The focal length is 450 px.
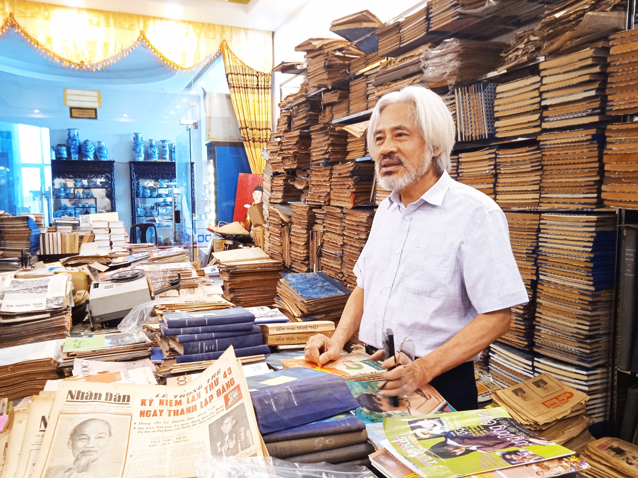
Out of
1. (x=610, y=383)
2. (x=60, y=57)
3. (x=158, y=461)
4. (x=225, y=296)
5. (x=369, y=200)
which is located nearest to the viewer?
(x=158, y=461)

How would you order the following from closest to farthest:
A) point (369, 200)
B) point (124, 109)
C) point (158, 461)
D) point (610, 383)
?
point (158, 461) → point (610, 383) → point (369, 200) → point (124, 109)

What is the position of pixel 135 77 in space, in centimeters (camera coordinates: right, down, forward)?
(-298, -263, 739)

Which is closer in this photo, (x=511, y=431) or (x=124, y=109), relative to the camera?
(x=511, y=431)

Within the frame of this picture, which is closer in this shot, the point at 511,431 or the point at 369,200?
the point at 511,431

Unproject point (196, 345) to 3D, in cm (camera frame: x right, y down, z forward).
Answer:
(-46, 40, 170)

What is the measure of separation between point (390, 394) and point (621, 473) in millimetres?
1148

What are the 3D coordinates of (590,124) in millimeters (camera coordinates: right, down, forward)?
(1144, -483, 1913)

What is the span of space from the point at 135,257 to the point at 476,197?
374cm

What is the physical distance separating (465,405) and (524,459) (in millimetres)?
841

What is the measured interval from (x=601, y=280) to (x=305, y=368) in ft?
4.53

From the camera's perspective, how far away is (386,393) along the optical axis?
3.87ft

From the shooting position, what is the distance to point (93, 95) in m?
7.13

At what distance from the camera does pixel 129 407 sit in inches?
38.7

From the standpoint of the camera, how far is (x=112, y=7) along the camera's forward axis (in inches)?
235

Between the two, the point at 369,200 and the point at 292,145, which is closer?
the point at 369,200

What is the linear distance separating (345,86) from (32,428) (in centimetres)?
356

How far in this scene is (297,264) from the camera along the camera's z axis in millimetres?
4500

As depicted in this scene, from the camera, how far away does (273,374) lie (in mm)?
1221

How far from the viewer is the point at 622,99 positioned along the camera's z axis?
5.63ft

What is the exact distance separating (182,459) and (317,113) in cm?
394

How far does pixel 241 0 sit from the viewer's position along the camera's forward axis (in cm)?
593

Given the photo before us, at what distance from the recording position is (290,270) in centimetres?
475
